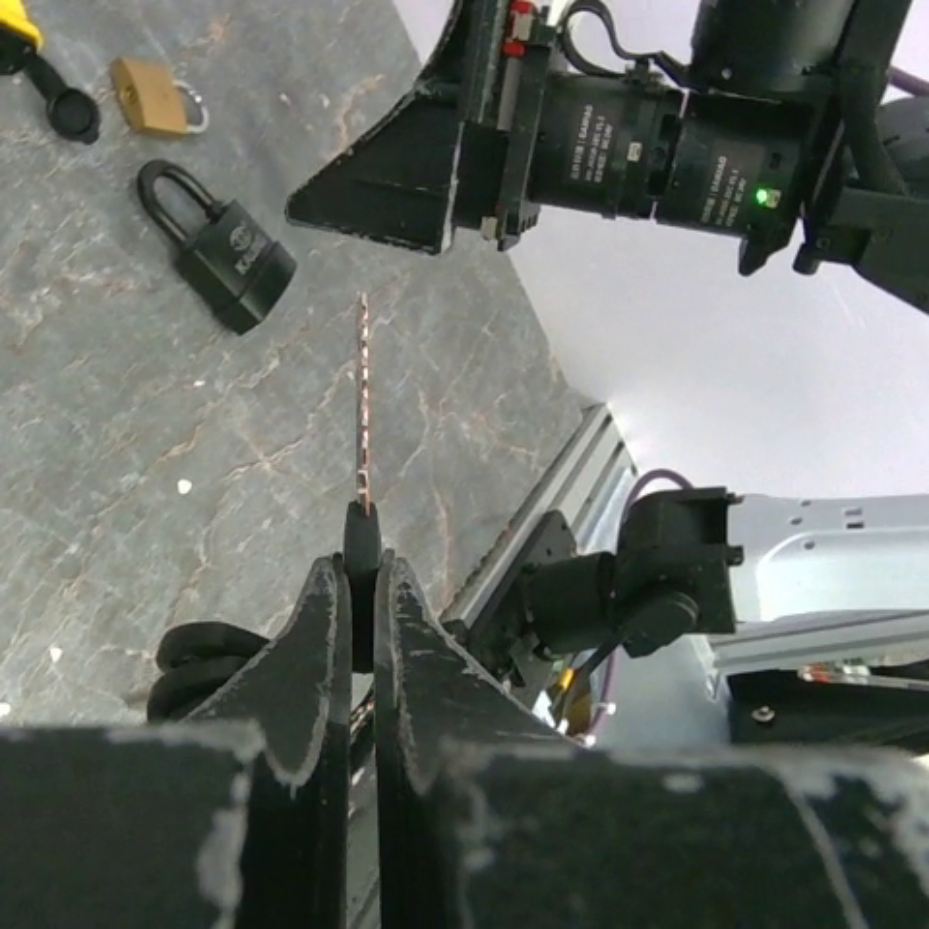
Question: Length of the black padlock near (235, 266) (longest side) in cm? Just the number.
Answer: 8.8

Question: Depth estimate for the black padlock near (235, 266), please. (Unit: cm) Just the number.
Answer: 41.0

Question: What distance is there between the black padlock near (235, 266) and the yellow padlock near (149, 91) in cm? Just the number.
Answer: 9.8

